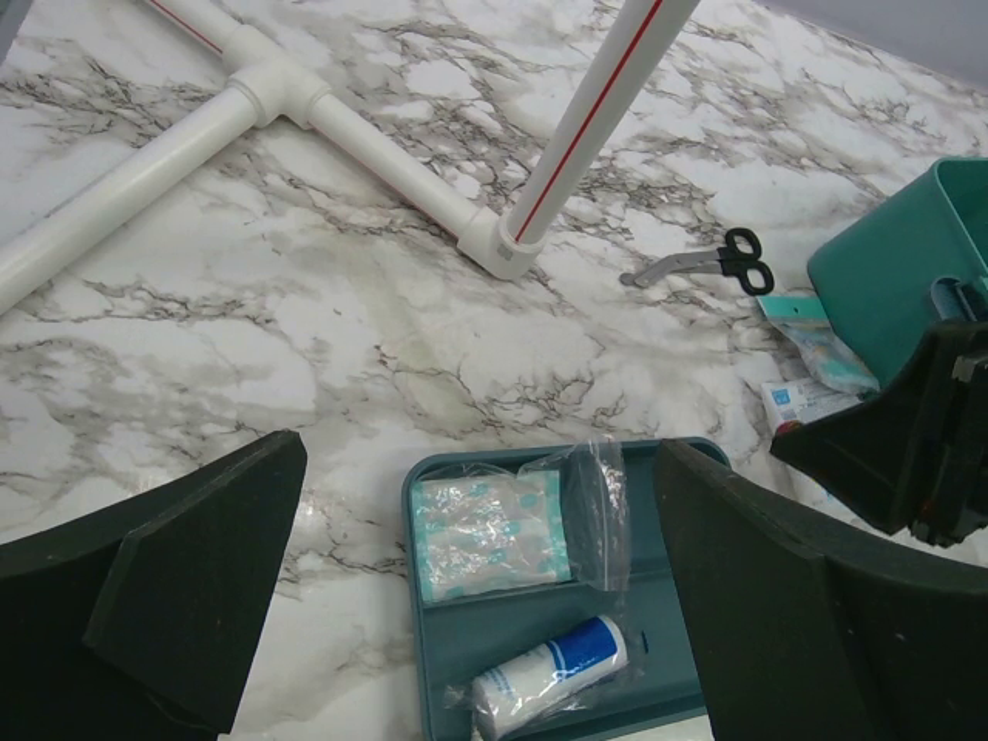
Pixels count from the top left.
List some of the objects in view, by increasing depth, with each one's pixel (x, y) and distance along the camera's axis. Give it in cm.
1. white and blue bottle: [507, 697]; 30.0 cm
2. teal plastic tray: [462, 638]; 33.0 cm
3. teal plastic packet: [487, 530]; 34.8 cm
4. clear plastic bag: [585, 482]; 35.5 cm
5. white PVC pipe frame: [266, 84]; 37.9 cm
6. green plastic bin: [891, 275]; 44.9 cm
7. teal plastic packet: [805, 321]; 49.8 cm
8. black-handled scissors: [740, 257]; 50.0 cm

